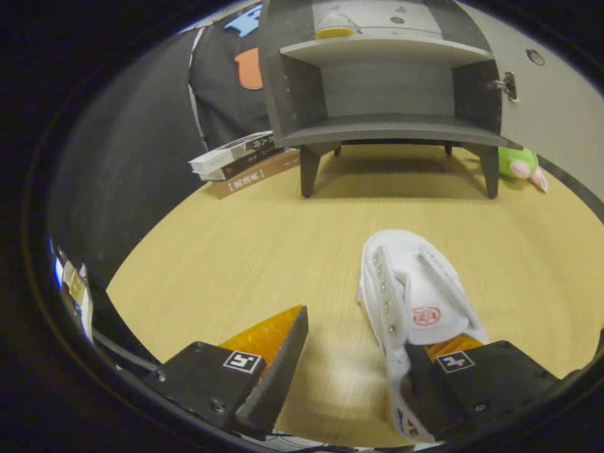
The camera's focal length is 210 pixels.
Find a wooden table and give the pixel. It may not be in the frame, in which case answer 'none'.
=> (241, 251)
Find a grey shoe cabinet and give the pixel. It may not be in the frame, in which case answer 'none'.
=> (389, 94)
